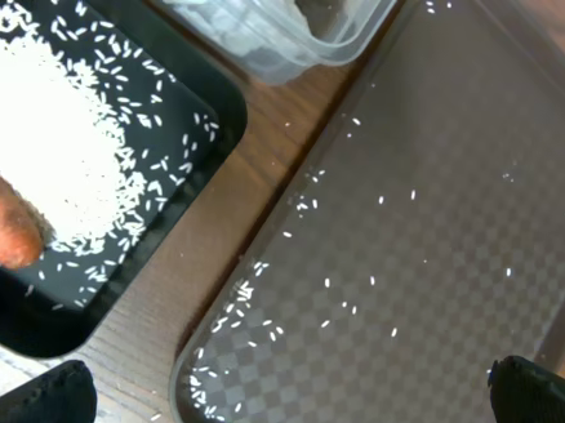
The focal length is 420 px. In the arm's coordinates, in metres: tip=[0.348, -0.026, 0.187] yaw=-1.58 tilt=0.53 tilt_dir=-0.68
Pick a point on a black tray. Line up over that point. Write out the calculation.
Black tray: at (476, 146)
Where the gripper would land: (186, 269)
Offset right in the image ≈ 0.233 m
Offset up in the image ≈ 0.094 m
Image right, in the arm's axes = (cos(yaw), sin(yaw)) = (cos(-1.58), sin(-1.58)) = (-0.009, -1.000)
Image up, in the arm's axes = (-sin(yaw), cos(yaw)) = (1.000, -0.009)
Move = offset right · image right + offset up · image up = 0.233 · (-0.009, -1.000) + 0.094 · (1.000, -0.009) = (0.092, -0.234) m
Goal = tip + move = (0.348, -0.026) + (0.092, -0.234) = (0.440, -0.260) m
Distance to move = √(0.092² + (-0.234)²) = 0.251 m
Lined up already (within 0.02 m)? 0.251 ≥ 0.02, so no
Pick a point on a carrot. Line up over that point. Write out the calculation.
Carrot: at (0, 221)
Where the gripper would land: (186, 269)
Offset right in the image ≈ -0.099 m
Offset up in the image ≈ 0.032 m
Image right, in the arm's axes = (cos(yaw), sin(yaw)) = (cos(-1.58), sin(-1.58)) = (-0.009, -1.000)
Image up, in the arm's axes = (-sin(yaw), cos(yaw)) = (1.000, -0.009)
Move = offset right · image right + offset up · image up = -0.099 · (-0.009, -1.000) + 0.032 · (1.000, -0.009) = (0.033, 0.099) m
Goal = tip + move = (0.348, -0.026) + (0.033, 0.099) = (0.381, 0.073) m
Distance to move = √(0.033² + 0.099²) = 0.104 m
Lined up already (within 0.02 m)? 0.104 ≥ 0.02, so no
